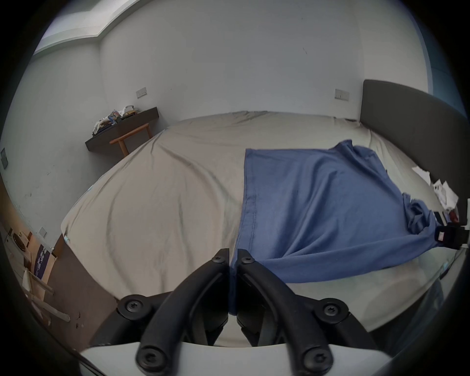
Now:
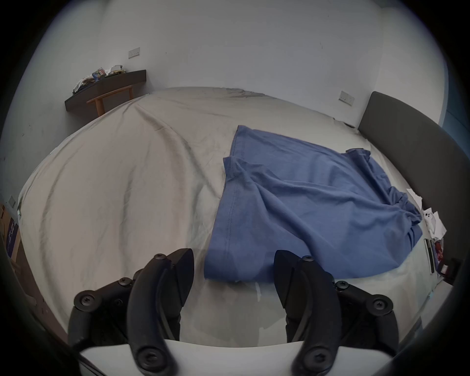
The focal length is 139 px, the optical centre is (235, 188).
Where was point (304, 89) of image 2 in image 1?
[301, 97]
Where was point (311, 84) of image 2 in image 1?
[306, 90]
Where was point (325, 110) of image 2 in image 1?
[325, 111]
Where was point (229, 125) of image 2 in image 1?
[240, 152]
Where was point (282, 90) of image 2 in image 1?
[282, 103]
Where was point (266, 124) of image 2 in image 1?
[269, 145]
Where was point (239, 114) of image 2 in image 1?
[246, 140]
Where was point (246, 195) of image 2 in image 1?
[255, 202]
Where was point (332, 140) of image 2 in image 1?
[329, 143]
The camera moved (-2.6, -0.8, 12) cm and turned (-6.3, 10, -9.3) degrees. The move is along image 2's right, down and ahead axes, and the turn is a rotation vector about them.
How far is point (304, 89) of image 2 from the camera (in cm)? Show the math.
Same point in image 1: (301, 97)
Lens distortion: too large to triangulate
Depth by eye ≈ 92.9 cm
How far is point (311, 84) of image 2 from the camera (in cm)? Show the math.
Same point in image 1: (306, 90)
Lens distortion: too large to triangulate
Depth by eye ≈ 87.6 cm
